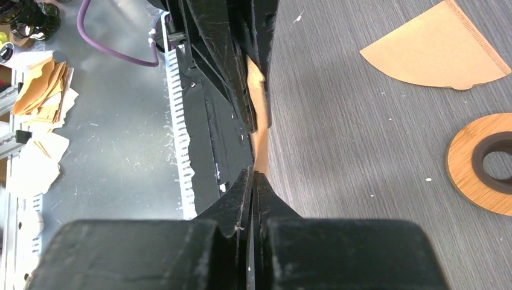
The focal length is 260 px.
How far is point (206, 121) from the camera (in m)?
0.41
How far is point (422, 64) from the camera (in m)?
0.31
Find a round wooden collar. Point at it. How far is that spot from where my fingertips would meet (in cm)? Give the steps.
Where the fingertips would meet: at (252, 175), depth: about 14.9 cm
Round wooden collar: at (484, 138), depth: about 25.8 cm
Ahead = object depth - fingertip depth = 25.8 - 14.9 = 10.9 cm
Right of the fingertips: about 23.0 cm
Down from the fingertips: about -2.4 cm
Straight-line distance = sqrt(ahead^2 + right^2 + down^2) = sqrt(10.9^2 + 23.0^2 + (-2.4)^2) = 25.6 cm
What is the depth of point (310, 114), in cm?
35.4
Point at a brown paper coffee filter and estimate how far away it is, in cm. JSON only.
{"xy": [436, 54], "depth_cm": 30.8}
